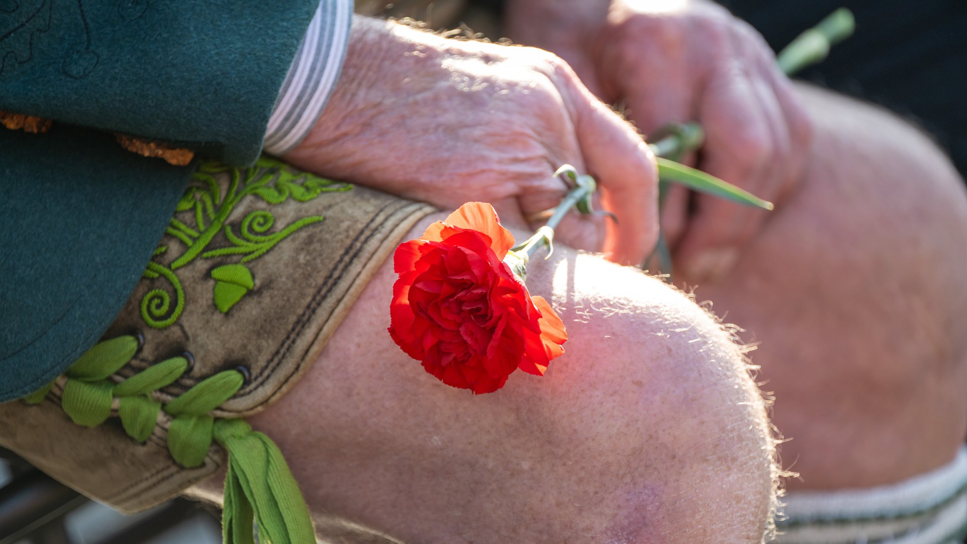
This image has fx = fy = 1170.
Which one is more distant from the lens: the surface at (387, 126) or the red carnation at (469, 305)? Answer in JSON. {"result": "surface at (387, 126)"}
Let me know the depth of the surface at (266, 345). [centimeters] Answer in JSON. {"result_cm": 50.2}
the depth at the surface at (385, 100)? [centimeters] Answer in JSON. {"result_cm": 56.6}
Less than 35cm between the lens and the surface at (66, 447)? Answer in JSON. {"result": false}
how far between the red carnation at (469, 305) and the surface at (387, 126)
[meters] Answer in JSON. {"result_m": 0.173}
